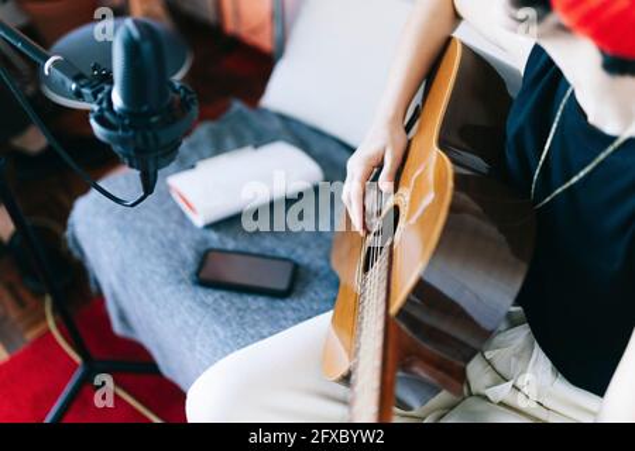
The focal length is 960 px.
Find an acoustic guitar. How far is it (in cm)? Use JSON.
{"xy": [431, 250], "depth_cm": 116.8}
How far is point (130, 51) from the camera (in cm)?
101.1
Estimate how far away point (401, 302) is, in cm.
117.2
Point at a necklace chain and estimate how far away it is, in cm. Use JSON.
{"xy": [582, 171], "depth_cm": 127.2}
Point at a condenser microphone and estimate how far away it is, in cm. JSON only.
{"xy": [143, 103], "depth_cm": 104.9}
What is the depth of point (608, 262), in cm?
126.8
